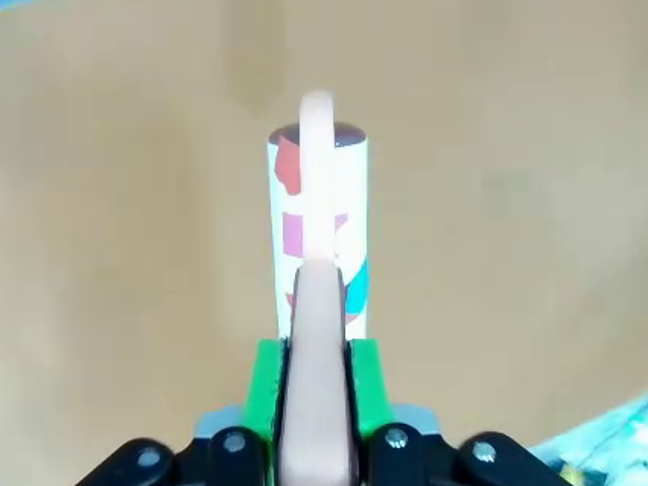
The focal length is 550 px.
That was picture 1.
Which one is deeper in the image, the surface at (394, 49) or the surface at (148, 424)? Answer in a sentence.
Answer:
Of the surface at (148, 424) and the surface at (394, 49), the camera is farther from the surface at (148, 424).
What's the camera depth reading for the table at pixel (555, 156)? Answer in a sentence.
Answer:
The photo places the table at pixel (555, 156) at a depth of 18.5 inches.
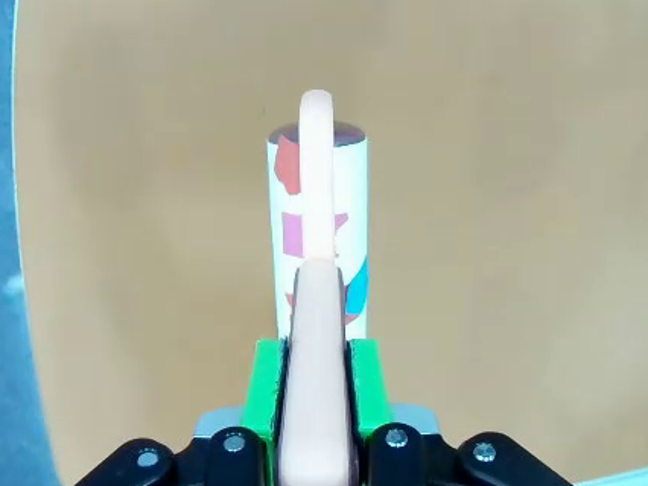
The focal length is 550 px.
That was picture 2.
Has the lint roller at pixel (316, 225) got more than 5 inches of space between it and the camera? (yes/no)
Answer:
Yes
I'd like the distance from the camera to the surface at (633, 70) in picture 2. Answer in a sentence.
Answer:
The camera depth at the surface at (633, 70) in picture 2 is 15.8 inches.
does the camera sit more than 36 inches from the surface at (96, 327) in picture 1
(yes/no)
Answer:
No
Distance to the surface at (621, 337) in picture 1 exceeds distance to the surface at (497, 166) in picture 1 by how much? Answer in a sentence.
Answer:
Behind the surface at (497, 166) in picture 1, at a greater camera distance, sits the surface at (621, 337) in picture 1, by 5.3 inches.
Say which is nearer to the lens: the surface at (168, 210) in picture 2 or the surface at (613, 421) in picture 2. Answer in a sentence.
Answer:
Of the surface at (168, 210) in picture 2 and the surface at (613, 421) in picture 2, nearest the camera position is the surface at (168, 210) in picture 2.
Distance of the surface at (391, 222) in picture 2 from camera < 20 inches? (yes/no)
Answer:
Yes
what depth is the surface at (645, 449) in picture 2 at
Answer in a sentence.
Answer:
The camera is separated from the surface at (645, 449) in picture 2 by 18.7 inches.
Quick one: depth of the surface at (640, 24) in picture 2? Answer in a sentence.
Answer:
Along the camera's viewing axis, the surface at (640, 24) in picture 2 is 15.6 inches out.
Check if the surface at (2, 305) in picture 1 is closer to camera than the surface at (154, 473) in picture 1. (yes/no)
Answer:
No
